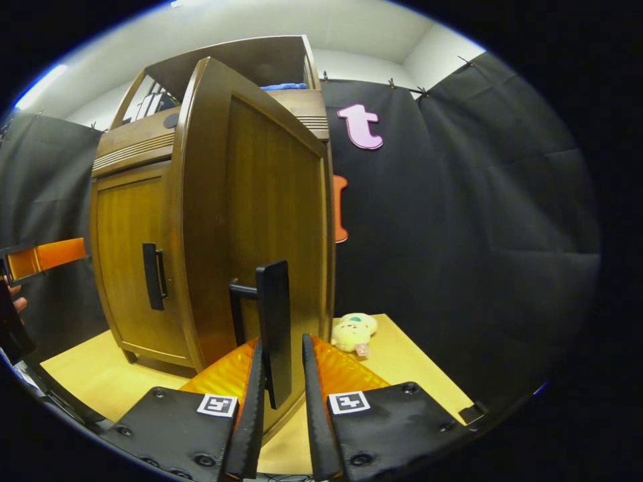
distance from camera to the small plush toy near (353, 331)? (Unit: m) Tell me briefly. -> Somewhere near 0.638 m.
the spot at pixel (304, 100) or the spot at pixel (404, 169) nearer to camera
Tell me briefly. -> The nearer one is the spot at pixel (304, 100).
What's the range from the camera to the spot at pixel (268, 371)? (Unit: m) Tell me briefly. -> About 0.107 m.
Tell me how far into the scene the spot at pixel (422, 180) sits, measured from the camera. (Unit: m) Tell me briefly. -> It's roughly 0.961 m from the lens.
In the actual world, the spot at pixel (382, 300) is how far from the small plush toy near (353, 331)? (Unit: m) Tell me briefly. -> I'd say 0.386 m.
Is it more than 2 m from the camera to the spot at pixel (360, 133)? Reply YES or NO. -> NO.
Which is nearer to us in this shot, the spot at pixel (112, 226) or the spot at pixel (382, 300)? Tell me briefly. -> The spot at pixel (112, 226) is closest.
